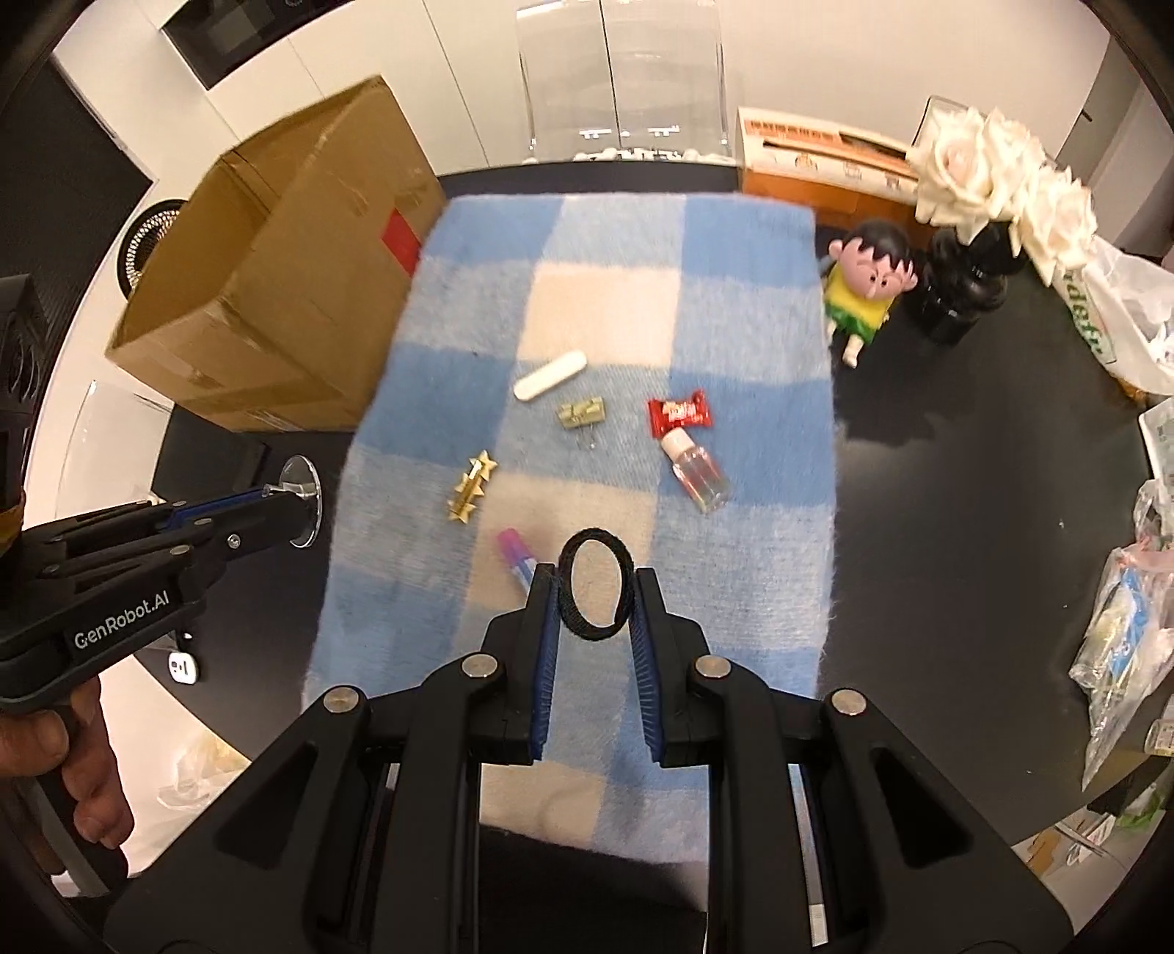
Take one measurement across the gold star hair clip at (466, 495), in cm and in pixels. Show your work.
Physical size ≈ 5.8 cm
Edge pixels: (453, 520), (489, 455)
Apparent size = √((489 − 453)² + (520 − 455)²) = 74 px
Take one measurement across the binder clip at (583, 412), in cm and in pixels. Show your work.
Physical size ≈ 3.8 cm
Edge pixels: (557, 419), (605, 408)
Apparent size = √((605 − 557)² + (419 − 408)²) = 49 px
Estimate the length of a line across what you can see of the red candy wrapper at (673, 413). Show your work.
Physical size ≈ 4.6 cm
Edge pixels: (649, 420), (708, 405)
Apparent size = √((708 − 649)² + (420 − 405)²) = 61 px
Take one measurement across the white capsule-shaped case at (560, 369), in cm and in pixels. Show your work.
Physical size ≈ 6.6 cm
Edge pixels: (514, 396), (586, 355)
Apparent size = √((586 − 514)² + (396 − 355)²) = 83 px
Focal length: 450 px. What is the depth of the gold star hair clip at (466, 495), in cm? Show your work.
Distance = focal length × physical size ÷ apparent size = 450 × 5.8 ÷ 74 = 35.3 cm
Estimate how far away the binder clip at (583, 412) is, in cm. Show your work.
Distance = focal length × physical size ÷ apparent size = 450 × 3.8 ÷ 49 = 34.9 cm
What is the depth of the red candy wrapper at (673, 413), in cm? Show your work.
Distance = focal length × physical size ÷ apparent size = 450 × 4.6 ÷ 61 = 33.9 cm
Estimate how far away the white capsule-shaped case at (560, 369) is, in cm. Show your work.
Distance = focal length × physical size ÷ apparent size = 450 × 6.6 ÷ 83 = 35.8 cm
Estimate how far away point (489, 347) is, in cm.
37.3
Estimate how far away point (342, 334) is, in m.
0.31
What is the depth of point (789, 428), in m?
0.32
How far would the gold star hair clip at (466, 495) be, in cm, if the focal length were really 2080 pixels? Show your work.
Distance = focal length × physical size ÷ apparent size = 2080 × 5.8 ÷ 74 = 163.0 cm
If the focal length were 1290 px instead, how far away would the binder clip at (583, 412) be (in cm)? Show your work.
Distance = focal length × physical size ÷ apparent size = 1290 × 3.8 ÷ 49 = 100.0 cm
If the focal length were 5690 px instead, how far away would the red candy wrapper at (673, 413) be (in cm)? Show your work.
Distance = focal length × physical size ÷ apparent size = 5690 × 4.6 ÷ 61 = 429.1 cm
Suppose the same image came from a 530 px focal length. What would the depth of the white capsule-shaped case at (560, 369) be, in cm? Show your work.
Distance = focal length × physical size ÷ apparent size = 530 × 6.6 ÷ 83 = 42.1 cm
